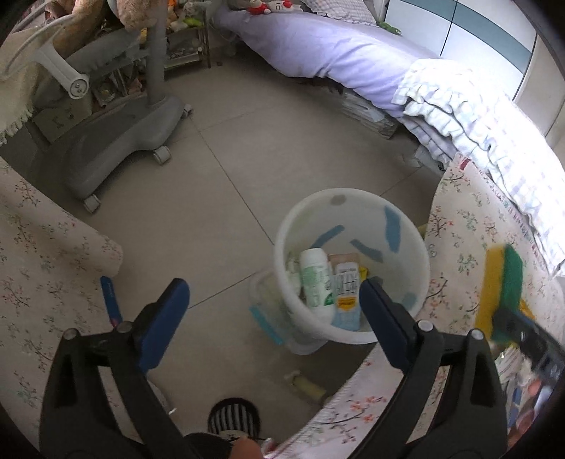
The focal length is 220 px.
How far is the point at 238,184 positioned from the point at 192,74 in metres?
1.025

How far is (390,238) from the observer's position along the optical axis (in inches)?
10.73

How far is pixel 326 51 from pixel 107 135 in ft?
2.844

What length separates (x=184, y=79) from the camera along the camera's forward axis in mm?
1037

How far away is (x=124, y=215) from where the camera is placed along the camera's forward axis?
1.842 ft

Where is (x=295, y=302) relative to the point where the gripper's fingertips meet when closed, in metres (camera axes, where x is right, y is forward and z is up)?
(0.019, 0.056, -0.037)

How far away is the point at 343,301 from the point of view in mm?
279

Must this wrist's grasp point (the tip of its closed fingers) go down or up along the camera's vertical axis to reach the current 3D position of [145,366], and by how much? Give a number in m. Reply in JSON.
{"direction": "down", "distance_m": 0.017}

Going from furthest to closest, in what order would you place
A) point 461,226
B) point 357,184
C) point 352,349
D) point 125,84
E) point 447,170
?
1. point 125,84
2. point 357,184
3. point 352,349
4. point 447,170
5. point 461,226

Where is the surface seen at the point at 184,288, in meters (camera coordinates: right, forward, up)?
(-0.045, 0.099, -0.033)

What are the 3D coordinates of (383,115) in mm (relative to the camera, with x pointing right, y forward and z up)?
(454, 738, 443)

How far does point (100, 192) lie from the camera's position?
1.959ft

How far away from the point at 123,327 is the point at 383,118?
3.217 ft

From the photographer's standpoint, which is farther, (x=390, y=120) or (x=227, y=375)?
(x=390, y=120)

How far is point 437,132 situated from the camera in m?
0.390

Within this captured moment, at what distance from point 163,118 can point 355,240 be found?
0.747m

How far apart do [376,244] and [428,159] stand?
721 millimetres

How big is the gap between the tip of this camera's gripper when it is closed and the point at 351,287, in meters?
0.197

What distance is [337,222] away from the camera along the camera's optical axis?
31.1 cm

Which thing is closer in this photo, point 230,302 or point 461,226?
point 461,226

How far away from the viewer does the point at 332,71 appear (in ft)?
2.022

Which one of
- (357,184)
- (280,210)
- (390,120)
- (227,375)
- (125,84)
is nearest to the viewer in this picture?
(227,375)

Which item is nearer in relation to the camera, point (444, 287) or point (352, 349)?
point (444, 287)

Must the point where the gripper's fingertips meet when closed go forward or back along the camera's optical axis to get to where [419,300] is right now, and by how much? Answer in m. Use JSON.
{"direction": "forward", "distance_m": 0.051}

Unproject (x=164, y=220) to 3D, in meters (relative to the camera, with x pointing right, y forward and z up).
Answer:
(-0.310, 0.562, 0.004)

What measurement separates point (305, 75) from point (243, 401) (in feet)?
3.574

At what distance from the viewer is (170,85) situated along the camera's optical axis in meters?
1.002
